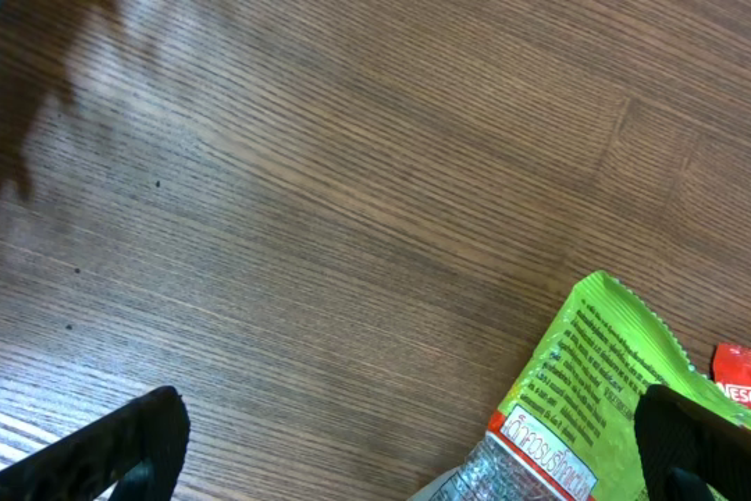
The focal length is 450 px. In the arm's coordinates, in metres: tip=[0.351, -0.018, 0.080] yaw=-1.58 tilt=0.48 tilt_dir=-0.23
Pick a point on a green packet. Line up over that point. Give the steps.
Green packet: pixel (609, 352)
Where the gripper would land: (387, 335)
Gap right in the image ≈ 0.084 m
Gap up in the image ≈ -0.003 m
Image right, in the arm's axes = (cos(yaw), sin(yaw)) = (cos(-1.58), sin(-1.58)) = (-0.009, -1.000)
Image up, in the arm's axes = (-sin(yaw), cos(yaw)) = (1.000, -0.009)
Move = gap right × image right + gap up × image up = 0.084 × (-0.009, -1.000) + (-0.003) × (1.000, -0.009) = (-0.004, -0.084) m
New position = tip + move = (0.351, -0.018) + (-0.004, -0.084) = (0.347, -0.102) m
Length of the move = √((-0.004)² + (-0.084)²) = 0.084 m
Lined up already (within 0.02 m)? 0.084 ≥ 0.02, so no
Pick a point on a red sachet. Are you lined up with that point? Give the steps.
Red sachet: pixel (748, 369)
Where the gripper would land: (387, 335)
Gap right in the image ≈ 0.166 m
Gap up in the image ≈ -0.017 m
Image right, in the arm's axes = (cos(yaw), sin(yaw)) = (cos(-1.58), sin(-1.58)) = (-0.009, -1.000)
Image up, in the arm's axes = (-sin(yaw), cos(yaw)) = (1.000, -0.009)
Move = gap right × image right + gap up × image up = 0.166 × (-0.009, -1.000) + (-0.017) × (1.000, -0.009) = (-0.018, -0.166) m
New position = tip + move = (0.351, -0.018) + (-0.018, -0.166) = (0.333, -0.184) m
Length of the move = √((-0.018)² + (-0.166)²) = 0.167 m
Lined up (within 0.02 m)? 0.167 ≥ 0.02, so no
